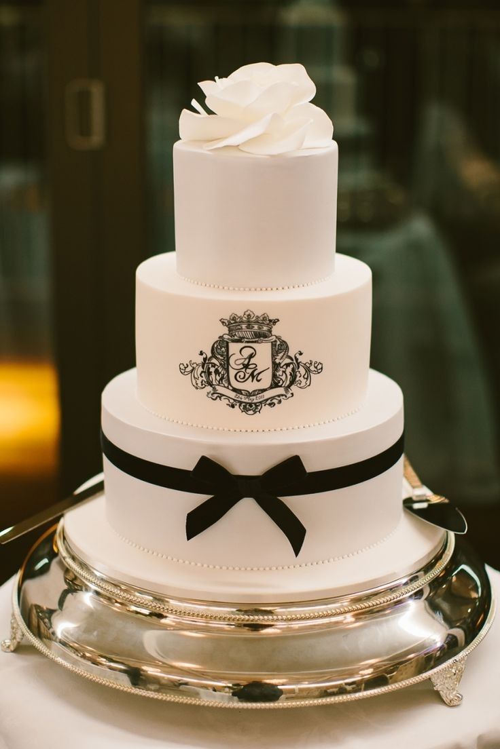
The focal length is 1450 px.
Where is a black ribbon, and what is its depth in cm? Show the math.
Pixel: (251, 484)
Opposite edges: (105, 455), (390, 467)
Size in the image = sqrt((390 - 105)**2 + (467 - 455)**2) = 285 px
Actual size ~ 26.1 cm
Depth = focal length * actual size / size in the image = 1450 * 26.1 / 285 = 132.8 cm
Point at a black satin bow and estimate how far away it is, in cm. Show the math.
Pixel: (247, 488)
Opposite edges: (192, 476), (304, 477)
Size in the image = sqrt((304 - 192)**2 + (477 - 476)**2) = 112 px
Actual size ~ 10.2 cm
Depth = focal length * actual size / size in the image = 1450 * 10.2 / 112 = 132.1 cm
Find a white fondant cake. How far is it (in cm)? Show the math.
Pixel: (253, 377)
Opposite edges: (250, 598), (261, 63)
Size in the image = sqrt((261 - 250)**2 + (598 - 63)**2) = 535 px
Actual size ~ 49.7 cm
Depth = focal length * actual size / size in the image = 1450 * 49.7 / 535 = 134.7 cm
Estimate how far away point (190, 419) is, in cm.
136.9
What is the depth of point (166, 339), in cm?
136.2
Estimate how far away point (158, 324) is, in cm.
136.6
